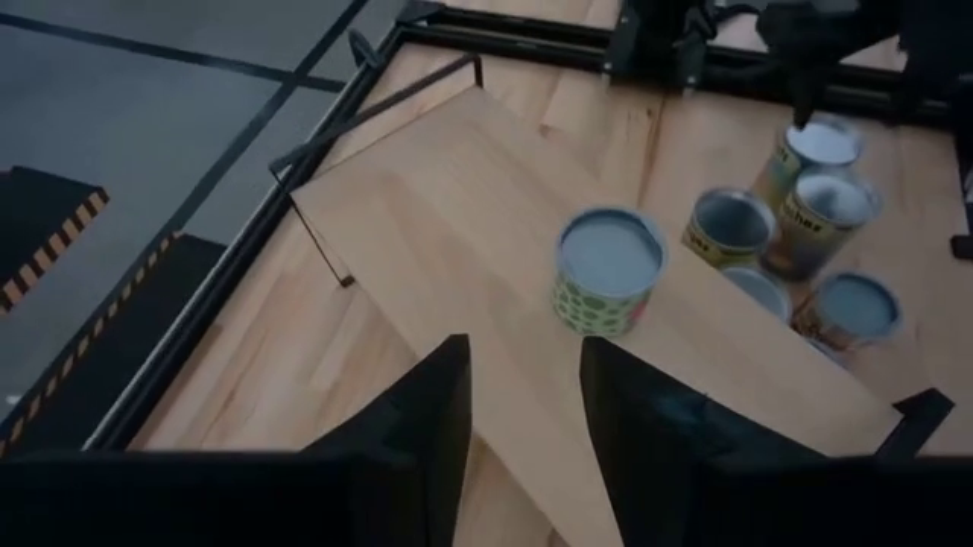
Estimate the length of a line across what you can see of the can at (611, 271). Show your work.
Actual size: about 5.8 cm
Edges: (557, 267), (658, 276)
Size in the image = sqrt((658 - 557)^2 + (276 - 267)^2) = 101 px
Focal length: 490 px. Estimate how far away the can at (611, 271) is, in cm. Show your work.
Depth = focal length * actual size / size in the image = 490 * 5.8 / 101 = 28.1 cm
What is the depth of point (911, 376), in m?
0.440
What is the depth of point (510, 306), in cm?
33.6
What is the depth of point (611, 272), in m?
0.284
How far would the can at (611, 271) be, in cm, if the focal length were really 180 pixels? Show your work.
Depth = focal length * actual size / size in the image = 180 * 5.8 / 101 = 10.3 cm
